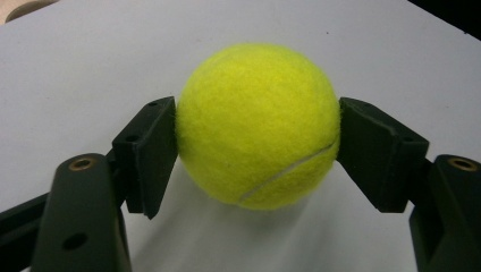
| measured depth of the ball | 80mm |
| the ball width | 64mm |
